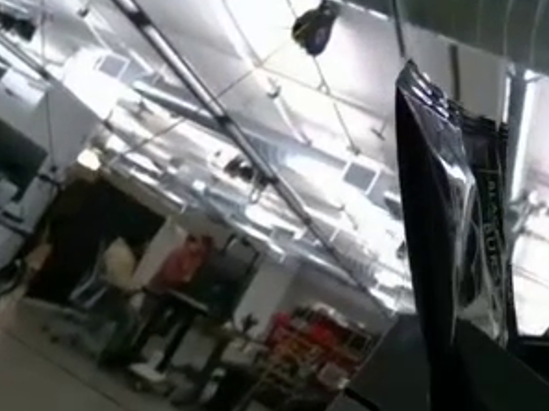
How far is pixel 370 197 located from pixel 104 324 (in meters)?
2.515

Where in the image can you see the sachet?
(449, 213)

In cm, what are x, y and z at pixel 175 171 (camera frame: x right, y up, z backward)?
(-84.5, 29.4, -565.5)

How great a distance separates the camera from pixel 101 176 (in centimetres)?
562.2

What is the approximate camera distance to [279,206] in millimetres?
5593

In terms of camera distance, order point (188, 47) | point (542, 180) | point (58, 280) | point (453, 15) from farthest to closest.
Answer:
point (58, 280) → point (188, 47) → point (542, 180) → point (453, 15)

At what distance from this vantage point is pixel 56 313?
17.689 feet

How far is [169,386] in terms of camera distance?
540.5cm

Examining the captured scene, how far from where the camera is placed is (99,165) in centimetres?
560.2

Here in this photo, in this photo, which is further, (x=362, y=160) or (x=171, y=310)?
(x=171, y=310)

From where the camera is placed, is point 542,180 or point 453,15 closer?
point 453,15

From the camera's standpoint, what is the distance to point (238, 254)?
18.525 ft

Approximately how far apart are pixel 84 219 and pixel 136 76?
1300 mm

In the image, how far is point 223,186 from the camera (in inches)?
221.85

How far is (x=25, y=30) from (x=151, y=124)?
115.0 cm

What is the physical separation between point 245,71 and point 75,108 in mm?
1609

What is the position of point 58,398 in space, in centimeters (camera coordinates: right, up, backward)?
(-142.4, -131.3, -429.9)

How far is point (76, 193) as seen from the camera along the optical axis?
559.2cm
